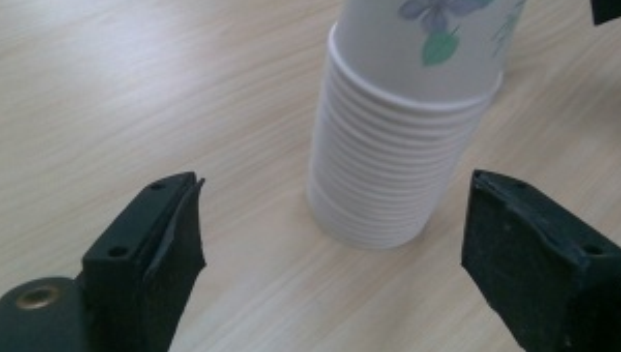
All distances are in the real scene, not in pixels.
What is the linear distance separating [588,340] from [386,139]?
0.119 metres

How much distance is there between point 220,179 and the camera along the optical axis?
0.264 meters

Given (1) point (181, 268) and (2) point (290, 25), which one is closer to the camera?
(1) point (181, 268)

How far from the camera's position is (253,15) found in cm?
38.0

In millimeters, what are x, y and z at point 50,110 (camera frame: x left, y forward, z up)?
(170, 284, 43)

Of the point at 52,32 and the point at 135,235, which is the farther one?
the point at 52,32

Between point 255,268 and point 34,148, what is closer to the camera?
point 255,268

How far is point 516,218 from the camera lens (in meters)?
0.083

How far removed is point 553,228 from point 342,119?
0.398 feet

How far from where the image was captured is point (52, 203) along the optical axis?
0.240m

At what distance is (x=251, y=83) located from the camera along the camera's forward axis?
32.3 centimetres

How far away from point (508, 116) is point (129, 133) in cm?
26.3

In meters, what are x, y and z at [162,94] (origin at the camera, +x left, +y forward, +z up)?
(0.103, 0.305, 0.056)

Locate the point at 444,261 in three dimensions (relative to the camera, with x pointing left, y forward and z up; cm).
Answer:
(-7.2, 24.6, -4.6)

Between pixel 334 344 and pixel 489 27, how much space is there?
0.488 ft

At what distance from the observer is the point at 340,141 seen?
0.199 metres

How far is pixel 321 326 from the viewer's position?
0.706ft

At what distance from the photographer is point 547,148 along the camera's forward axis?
0.313m

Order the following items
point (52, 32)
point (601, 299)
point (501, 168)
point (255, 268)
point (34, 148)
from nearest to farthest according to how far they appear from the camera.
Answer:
1. point (601, 299)
2. point (255, 268)
3. point (34, 148)
4. point (501, 168)
5. point (52, 32)

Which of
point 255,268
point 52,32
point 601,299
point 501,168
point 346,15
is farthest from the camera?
point 52,32

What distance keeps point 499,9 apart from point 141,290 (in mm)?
137

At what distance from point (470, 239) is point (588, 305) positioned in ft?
0.105

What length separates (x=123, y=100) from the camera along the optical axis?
298mm
